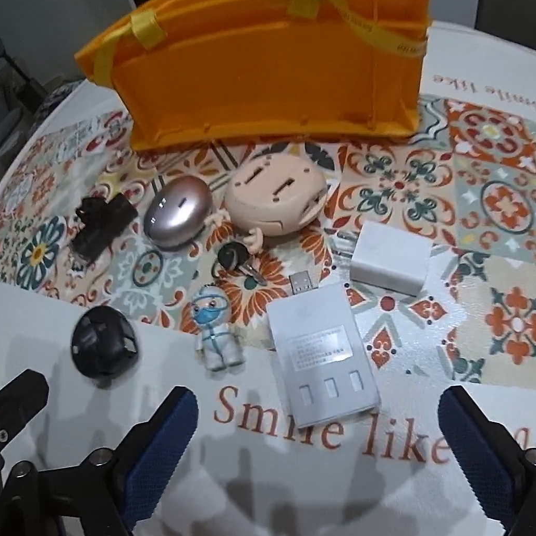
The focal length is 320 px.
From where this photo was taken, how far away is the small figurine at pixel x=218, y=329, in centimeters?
~18.6 centimeters
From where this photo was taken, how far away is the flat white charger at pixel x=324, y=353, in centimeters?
~17.6 centimeters
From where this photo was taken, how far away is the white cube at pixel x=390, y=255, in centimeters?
~18.8 centimeters
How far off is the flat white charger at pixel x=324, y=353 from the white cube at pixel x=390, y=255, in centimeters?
~7.0 centimeters
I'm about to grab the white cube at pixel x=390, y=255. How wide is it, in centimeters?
~4.6 centimeters
